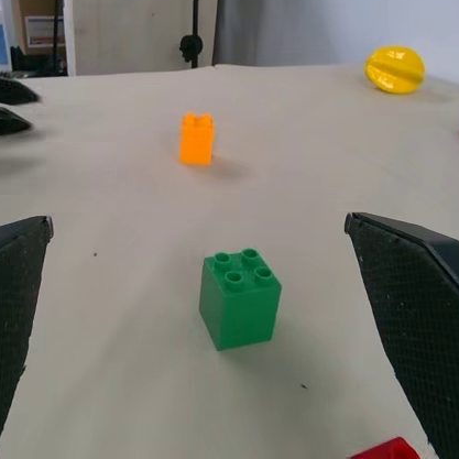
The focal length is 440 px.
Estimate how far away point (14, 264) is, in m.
0.080
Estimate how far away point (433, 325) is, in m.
0.071
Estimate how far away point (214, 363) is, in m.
0.213
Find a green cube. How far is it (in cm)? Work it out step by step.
Position in the image: (239, 296)
Edge pixels: (231, 255), (250, 344)
Size in the image = √((250 − 231)² + (344 − 255)²) = 91 px
Actual size ≈ 4.7 cm
Distance from the camera = focal length × actual size / size in the image = 440 × 4.7 / 91 = 22.7 cm
